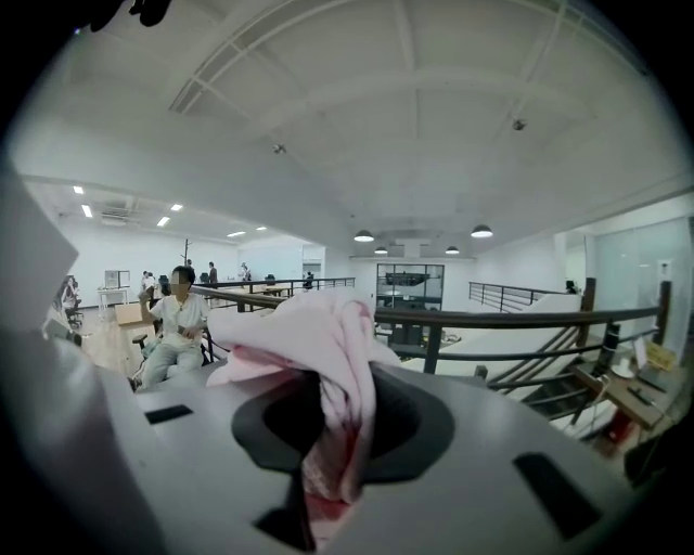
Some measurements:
Input: What's the depth of the spot at pixel (381, 177) in this frame?
A) 3.40 m
B) 7.03 m
C) 0.80 m
D) 1.65 m
Output: A)
Input: Give me the depth of the spot at pixel (305, 205).
A) 1.20 m
B) 0.69 m
C) 2.10 m
D) 3.66 m
Output: D)
Input: Say whether the spot at pixel (317, 146) is located less than 4 m from the camera that shot this.
A) No
B) Yes
Output: B)
Input: What depth would a depth sensor at the camera report for the spot at pixel (240, 171)?
A) 4.07 m
B) 1.15 m
C) 2.17 m
Output: C)
Input: Is it the case that the spot at pixel (244, 156) is closer to the camera than the spot at pixel (265, 210)?
A) No
B) Yes
Output: B)
Input: I'd like the distance from the camera to the spot at pixel (322, 173).
A) 5.34 m
B) 3.28 m
Output: B)
